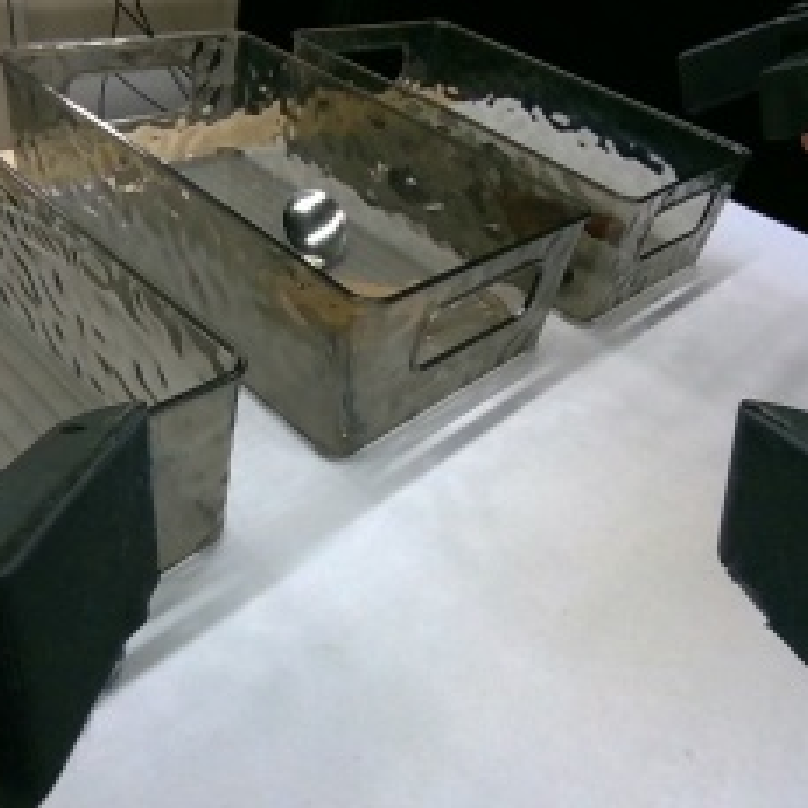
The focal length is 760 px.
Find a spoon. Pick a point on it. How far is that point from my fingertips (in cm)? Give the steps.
Where the fingertips would meet: at (445, 438), depth ≈ 11.4 cm
Spoon: at (313, 211), depth ≈ 40.4 cm
Ahead = object depth - fingertip depth = 40.4 - 11.4 = 29.0 cm
Right of the fingertips ≈ -4.6 cm
Down from the fingertips ≈ -10.2 cm
Total distance = sqrt(ahead^2 + right^2 + down^2) = sqrt(29.0^2 + (-4.6)^2 + (-10.2)^2) = 31.1 cm
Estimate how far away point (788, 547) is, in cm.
8.6
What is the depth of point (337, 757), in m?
0.21
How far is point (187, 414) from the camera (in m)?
0.21
